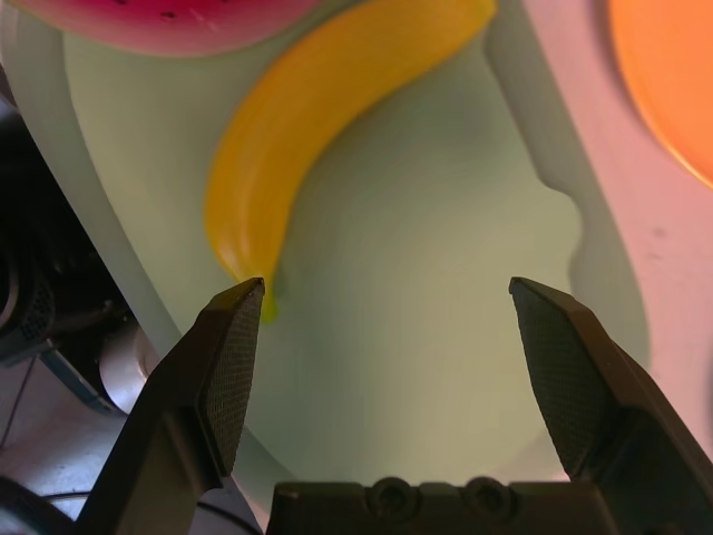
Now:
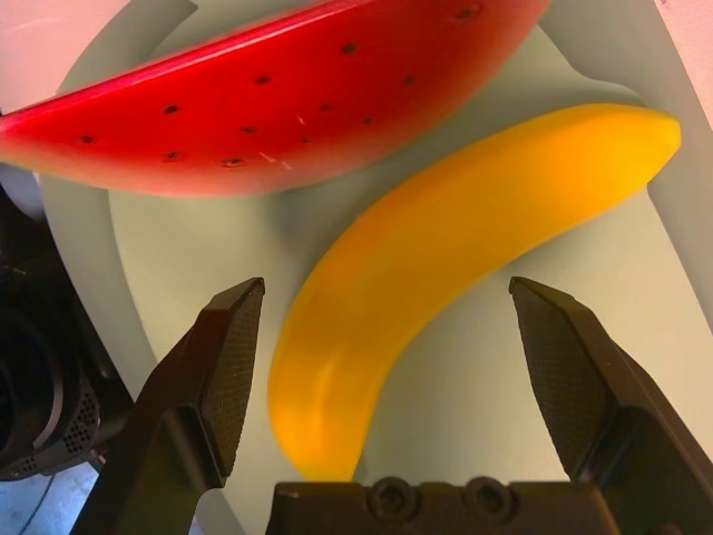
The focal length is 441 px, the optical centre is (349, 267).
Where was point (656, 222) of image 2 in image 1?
[491, 77]
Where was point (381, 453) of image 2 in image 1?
[293, 272]
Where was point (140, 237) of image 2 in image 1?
[88, 98]
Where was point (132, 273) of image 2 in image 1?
[81, 130]
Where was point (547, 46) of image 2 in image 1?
out of view
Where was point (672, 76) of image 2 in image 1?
out of view
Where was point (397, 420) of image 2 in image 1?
[305, 244]
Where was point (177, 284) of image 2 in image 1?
[122, 138]
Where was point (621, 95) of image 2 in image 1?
out of view
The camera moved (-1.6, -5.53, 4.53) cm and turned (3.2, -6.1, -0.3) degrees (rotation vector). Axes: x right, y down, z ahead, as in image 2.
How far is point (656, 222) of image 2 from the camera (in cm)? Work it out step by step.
Match in image 1: (491, 77)
Lens distortion: small
Without the rotation = (491, 77) rotated by (-3.2, 6.1, 0.3) degrees = (542, 99)
Disparity in y = 99 - 222 = -123 px
Pixels from centre = 99 - 267 = -168 px
Depth = (focal length × move down - pixels from centre × move ahead) / disparity = (441 × (-5.53) - (-168) × 4.53) / (-123) = (-2438.73 - (-761.04)) / (-123) = -1677.69 / (-123) = 13.6 cm
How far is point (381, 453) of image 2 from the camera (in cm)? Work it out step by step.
Match in image 1: (293, 272)
Lens distortion: small
Without the rotation = (293, 272) rotated by (-3.2, 6.1, 0.3) degrees = (340, 296)
Disparity in y = 296 - 453 = -157 px
Pixels from centre = 296 - 267 = 29 px
Depth = (focal length × move down - pixels from centre × move ahead) / disparity = (441 × (-5.53) - 29 × 4.53) / (-157) = (-2438.73 - 131.37) / (-157) = -2570.1 / (-157) = 16.4 cm
